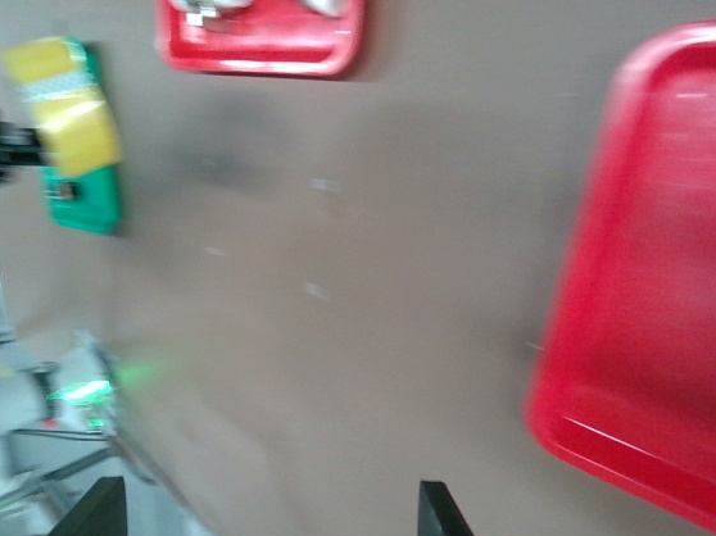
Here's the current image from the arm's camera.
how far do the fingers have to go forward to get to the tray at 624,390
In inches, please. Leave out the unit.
9.3

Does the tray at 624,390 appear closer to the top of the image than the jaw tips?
yes

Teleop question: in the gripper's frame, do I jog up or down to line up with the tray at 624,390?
down

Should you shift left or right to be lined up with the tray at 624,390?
right

